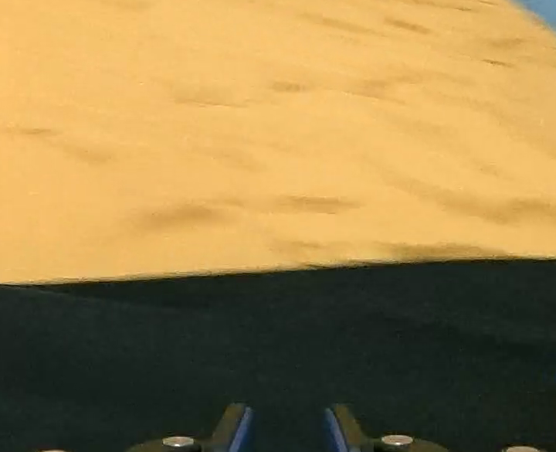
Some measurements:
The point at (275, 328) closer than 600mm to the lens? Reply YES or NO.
YES
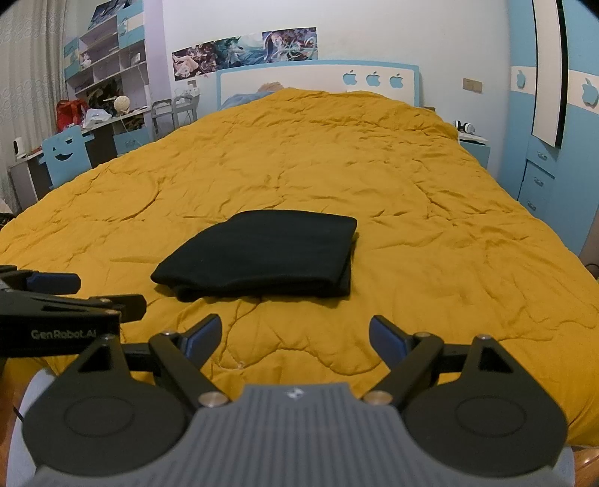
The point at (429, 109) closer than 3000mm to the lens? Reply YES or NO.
YES
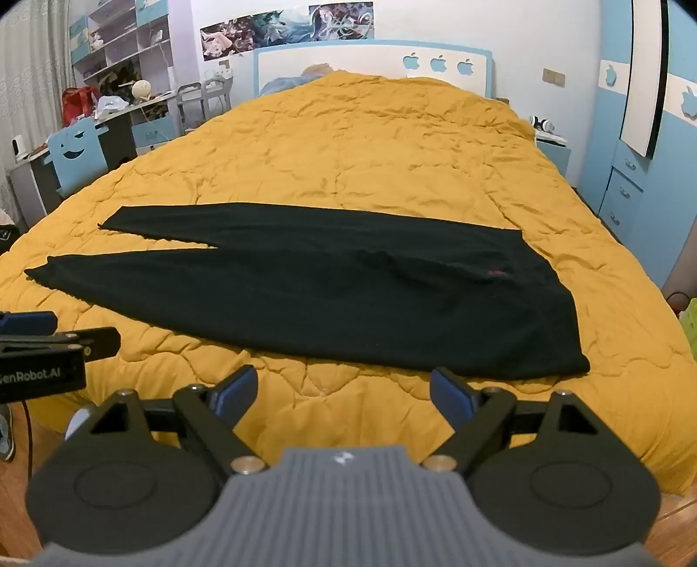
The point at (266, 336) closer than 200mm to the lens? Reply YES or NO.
NO
